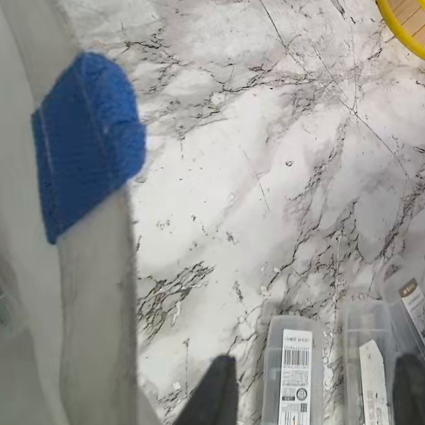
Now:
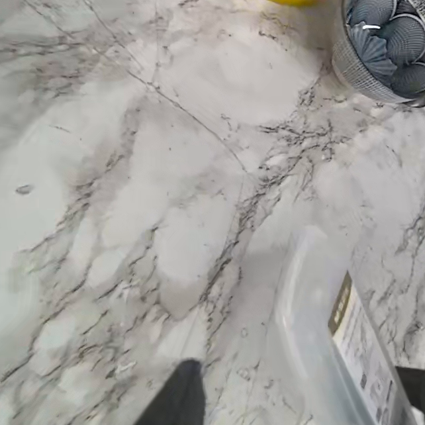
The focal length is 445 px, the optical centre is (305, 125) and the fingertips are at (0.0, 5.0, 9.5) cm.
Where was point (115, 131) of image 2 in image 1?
[333, 136]
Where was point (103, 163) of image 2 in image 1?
[327, 155]
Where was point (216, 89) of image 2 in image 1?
[389, 117]
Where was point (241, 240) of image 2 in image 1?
[405, 222]
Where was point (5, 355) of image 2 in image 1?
[281, 256]
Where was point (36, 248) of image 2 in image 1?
[295, 199]
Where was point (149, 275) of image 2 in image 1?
[352, 231]
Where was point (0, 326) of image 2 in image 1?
[279, 238]
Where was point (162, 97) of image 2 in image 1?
[358, 119]
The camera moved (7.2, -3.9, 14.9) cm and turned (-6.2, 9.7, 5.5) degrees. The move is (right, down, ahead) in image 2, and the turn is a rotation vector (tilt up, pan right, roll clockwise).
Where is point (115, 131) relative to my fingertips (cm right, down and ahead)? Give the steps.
Match in image 1: (333, 136)
Lens distortion: small
Without the rotation = (333, 136) rotated by (6.2, -9.7, -5.5) degrees = (256, 89)
Disparity in x = 256 - 115 = 141 px
Pixels from centre = 256 - 305 = -49 px
Depth = (focal length * move right - pixels from centre * move ahead) / disparity = (445 * 7.2 - (-49) * 14.9) / 141 = (3204 - (-730.1)) / 141 = 3934.1 / 141 = 27.9 cm
Right of the camera = (x - centre x) * depth / focal length = (115 - 305) * 27.9 / 445 = -11.9 cm
Down from the camera = (y - centre y) * depth / focal length = (131 - 125) * 27.9 / 445 = 0.4 cm
Offset = (right, down, depth) - fingertips = (-11.9, 0.4, 27.9) - (0.0, 5.0, 9.5) = (-11.9, -4.6, 18.4) cm
Between the fingers? no
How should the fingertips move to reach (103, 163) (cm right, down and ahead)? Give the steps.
Match in image 1: (327, 155)
Lens distortion: small
Without the rotation = (327, 155) rotated by (6.2, -9.7, -5.5) degrees = (252, 108)
Disparity in x = 252 - 103 = 149 px
Pixels from centre = 252 - 305 = -53 px
Depth = (focal length * move right - pixels from centre * move ahead) / disparity = (445 * 7.2 - (-53) * 14.9) / 149 = (3204 - (-789.7)) / 149 = 3993.7 / 149 = 26.8 cm
Right of the camera = (x - centre x) * depth / focal length = (103 - 305) * 26.8 / 445 = -12.2 cm
Down from the camera = (y - centre y) * depth / focal length = (163 - 125) * 26.8 / 445 = 2.3 cm
Offset = (right, down, depth) - fingertips = (-12.2, 2.3, 26.8) - (0.0, 5.0, 9.5) = (-12.2, -2.7, 17.3) cm
Between the fingers? no
